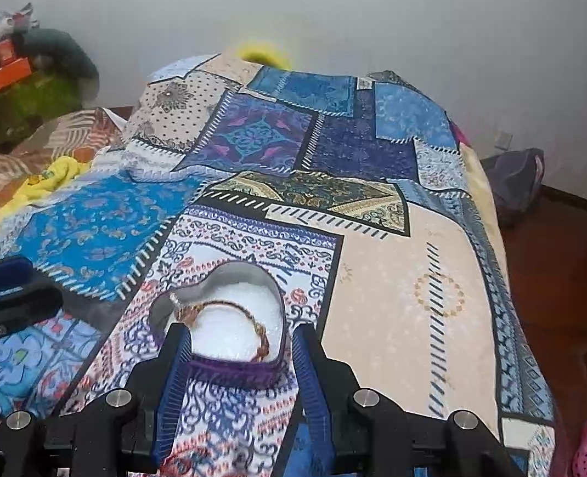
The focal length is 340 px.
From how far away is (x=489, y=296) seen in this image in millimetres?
310

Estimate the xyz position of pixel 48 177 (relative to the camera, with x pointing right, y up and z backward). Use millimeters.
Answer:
(-526, 142, -590)

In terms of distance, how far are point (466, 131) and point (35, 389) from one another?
178.2 centimetres

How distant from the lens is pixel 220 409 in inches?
7.97

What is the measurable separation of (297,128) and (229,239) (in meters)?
0.39

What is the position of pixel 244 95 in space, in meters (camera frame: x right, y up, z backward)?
(-0.100, 0.320, -0.703)

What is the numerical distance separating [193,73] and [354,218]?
1.851 ft

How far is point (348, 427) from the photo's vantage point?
71mm

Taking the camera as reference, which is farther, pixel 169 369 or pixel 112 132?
pixel 112 132

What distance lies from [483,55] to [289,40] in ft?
2.91

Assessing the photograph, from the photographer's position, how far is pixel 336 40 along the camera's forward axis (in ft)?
4.23

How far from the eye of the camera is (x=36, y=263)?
11.35 inches

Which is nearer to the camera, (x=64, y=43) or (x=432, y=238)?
(x=432, y=238)

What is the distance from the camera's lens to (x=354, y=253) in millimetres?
338

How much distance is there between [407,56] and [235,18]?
2.524 ft

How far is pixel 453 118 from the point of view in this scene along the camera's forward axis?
143.1cm

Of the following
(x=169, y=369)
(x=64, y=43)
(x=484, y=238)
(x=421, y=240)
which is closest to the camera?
(x=169, y=369)

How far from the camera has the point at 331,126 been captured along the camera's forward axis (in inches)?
27.14

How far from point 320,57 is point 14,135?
154.9 centimetres

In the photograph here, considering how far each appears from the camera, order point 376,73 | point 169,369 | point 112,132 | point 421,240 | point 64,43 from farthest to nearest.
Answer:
point 64,43, point 112,132, point 376,73, point 421,240, point 169,369

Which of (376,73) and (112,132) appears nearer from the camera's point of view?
(376,73)

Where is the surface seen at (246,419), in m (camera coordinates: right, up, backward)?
(-0.027, -0.119, -0.199)

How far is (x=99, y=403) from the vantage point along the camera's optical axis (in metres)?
0.07
